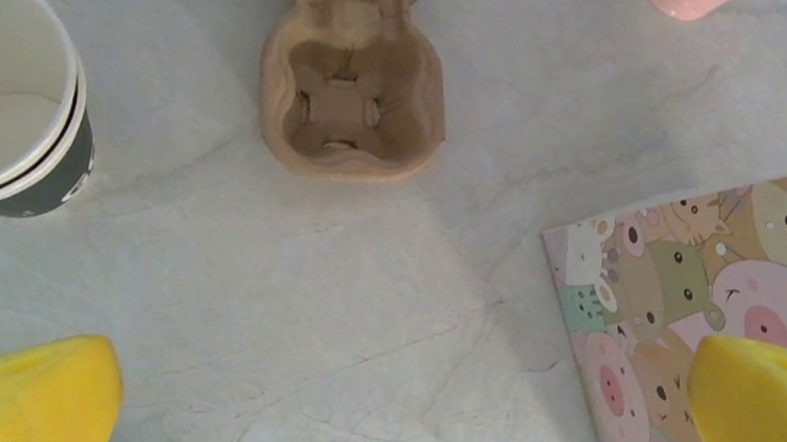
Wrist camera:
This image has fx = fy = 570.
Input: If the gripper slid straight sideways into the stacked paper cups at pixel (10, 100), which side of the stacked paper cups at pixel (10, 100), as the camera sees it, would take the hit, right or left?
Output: Right
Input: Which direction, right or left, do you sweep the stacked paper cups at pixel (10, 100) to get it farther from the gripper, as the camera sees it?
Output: Left
